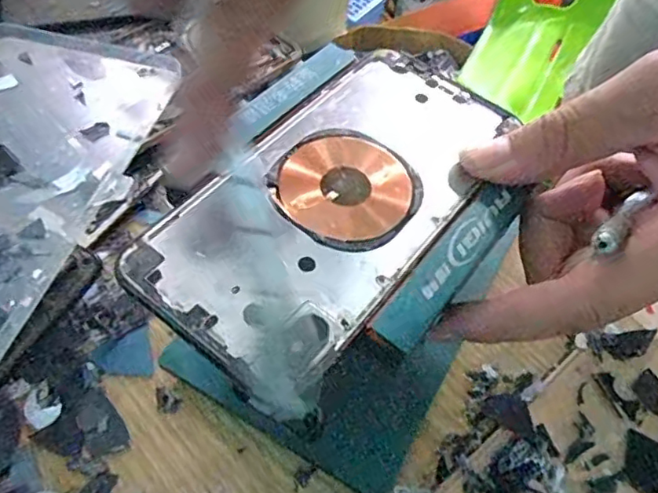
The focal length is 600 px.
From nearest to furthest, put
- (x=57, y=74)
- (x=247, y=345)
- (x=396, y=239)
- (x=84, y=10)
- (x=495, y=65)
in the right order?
(x=247, y=345) → (x=396, y=239) → (x=57, y=74) → (x=84, y=10) → (x=495, y=65)

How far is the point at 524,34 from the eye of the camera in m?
0.942

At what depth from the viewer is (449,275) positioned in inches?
7.76

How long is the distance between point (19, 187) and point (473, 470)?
0.211m

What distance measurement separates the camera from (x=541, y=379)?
24.7 cm

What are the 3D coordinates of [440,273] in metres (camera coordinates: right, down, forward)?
(0.037, 0.009, 0.198)

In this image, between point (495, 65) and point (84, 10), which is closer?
point (84, 10)

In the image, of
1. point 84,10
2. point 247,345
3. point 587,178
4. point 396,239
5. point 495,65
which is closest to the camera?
point 247,345

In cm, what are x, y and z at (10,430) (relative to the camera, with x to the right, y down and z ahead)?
(-11.9, 6.9, 22.3)

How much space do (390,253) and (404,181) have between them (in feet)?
0.106

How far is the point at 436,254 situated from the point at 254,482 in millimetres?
107

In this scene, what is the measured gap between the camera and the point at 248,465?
22.3 centimetres

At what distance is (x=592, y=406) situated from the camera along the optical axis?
9.48 inches

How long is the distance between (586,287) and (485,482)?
0.083m

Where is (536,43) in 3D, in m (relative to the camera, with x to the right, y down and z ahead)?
(0.328, -0.320, 0.940)

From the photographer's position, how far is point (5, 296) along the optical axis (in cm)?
20.9

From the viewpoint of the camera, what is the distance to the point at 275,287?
189mm

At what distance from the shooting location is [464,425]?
9.32 inches

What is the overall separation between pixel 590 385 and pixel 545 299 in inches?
2.86

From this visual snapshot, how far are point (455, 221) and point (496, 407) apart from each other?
0.082m

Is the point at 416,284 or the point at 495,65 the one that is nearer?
the point at 416,284

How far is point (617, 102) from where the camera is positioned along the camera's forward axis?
205 millimetres
